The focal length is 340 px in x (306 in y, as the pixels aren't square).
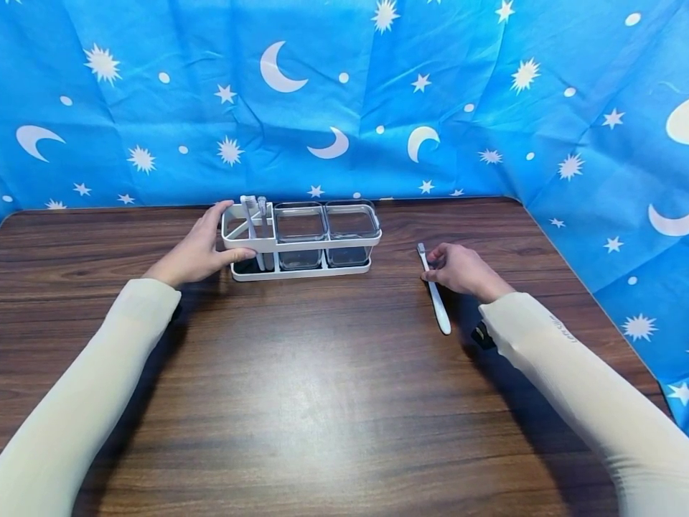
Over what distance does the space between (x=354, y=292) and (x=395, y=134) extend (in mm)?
302

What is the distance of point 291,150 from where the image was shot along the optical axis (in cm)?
57.1

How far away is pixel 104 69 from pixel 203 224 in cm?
27.4

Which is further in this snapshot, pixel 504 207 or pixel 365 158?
pixel 504 207

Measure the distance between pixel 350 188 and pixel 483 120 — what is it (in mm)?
248

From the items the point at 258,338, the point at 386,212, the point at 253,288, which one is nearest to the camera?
the point at 258,338

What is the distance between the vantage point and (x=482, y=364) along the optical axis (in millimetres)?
485

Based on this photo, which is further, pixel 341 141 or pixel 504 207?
pixel 504 207

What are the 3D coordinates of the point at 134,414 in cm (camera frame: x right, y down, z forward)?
(-25.3, 20.9, 38.6)

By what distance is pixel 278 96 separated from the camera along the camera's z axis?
19.52 inches

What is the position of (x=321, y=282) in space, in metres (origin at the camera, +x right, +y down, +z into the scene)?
(-0.038, 0.043, 0.543)

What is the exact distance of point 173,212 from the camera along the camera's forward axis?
2.037 ft

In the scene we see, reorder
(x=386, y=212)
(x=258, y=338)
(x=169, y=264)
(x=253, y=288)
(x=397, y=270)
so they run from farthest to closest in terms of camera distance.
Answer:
(x=386, y=212), (x=397, y=270), (x=253, y=288), (x=258, y=338), (x=169, y=264)

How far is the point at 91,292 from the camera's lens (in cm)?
49.7

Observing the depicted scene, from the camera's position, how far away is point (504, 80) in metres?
0.56

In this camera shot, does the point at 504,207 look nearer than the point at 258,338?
No

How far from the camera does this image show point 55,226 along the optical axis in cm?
56.7

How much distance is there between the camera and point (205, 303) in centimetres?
49.8

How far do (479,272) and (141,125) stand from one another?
0.55 m

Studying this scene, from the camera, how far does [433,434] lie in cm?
42.3

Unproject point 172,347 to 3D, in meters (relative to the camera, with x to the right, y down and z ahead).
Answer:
(-0.239, 0.138, 0.449)

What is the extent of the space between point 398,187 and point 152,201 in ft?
1.54

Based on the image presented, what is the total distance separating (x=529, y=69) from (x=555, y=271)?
0.36m
